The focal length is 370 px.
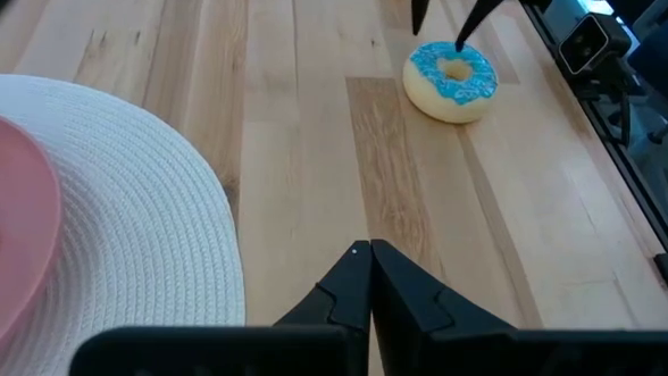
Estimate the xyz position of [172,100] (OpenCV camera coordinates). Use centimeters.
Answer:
(-12.7, -6.9, 29.1)

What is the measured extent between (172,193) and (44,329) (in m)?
0.099

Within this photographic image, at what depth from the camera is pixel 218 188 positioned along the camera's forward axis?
253 millimetres

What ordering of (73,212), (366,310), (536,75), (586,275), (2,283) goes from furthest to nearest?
(536,75), (586,275), (73,212), (2,283), (366,310)

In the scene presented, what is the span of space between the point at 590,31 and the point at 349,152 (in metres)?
0.268

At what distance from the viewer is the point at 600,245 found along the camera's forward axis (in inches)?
10.68

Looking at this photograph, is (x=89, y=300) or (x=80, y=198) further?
(x=80, y=198)

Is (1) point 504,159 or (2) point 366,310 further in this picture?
(1) point 504,159

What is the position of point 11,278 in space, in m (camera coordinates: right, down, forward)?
(-0.168, 0.047, 0.192)

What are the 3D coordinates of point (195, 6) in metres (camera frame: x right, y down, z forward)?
(-0.133, -0.175, 0.358)

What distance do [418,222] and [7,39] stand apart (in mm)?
359

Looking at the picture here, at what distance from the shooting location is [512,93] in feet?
1.152

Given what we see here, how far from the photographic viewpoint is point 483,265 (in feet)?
0.820

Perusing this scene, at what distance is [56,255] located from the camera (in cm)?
18.6

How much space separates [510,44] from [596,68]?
0.087 metres

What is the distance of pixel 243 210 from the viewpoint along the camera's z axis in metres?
0.249

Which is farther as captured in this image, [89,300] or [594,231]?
[594,231]

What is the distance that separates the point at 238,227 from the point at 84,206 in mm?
96

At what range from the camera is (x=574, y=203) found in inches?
11.39

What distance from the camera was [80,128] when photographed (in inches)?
10.34

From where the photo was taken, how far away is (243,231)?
0.788 feet

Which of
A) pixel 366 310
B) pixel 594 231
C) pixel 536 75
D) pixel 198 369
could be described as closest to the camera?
pixel 198 369

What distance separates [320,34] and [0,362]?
1.089 feet
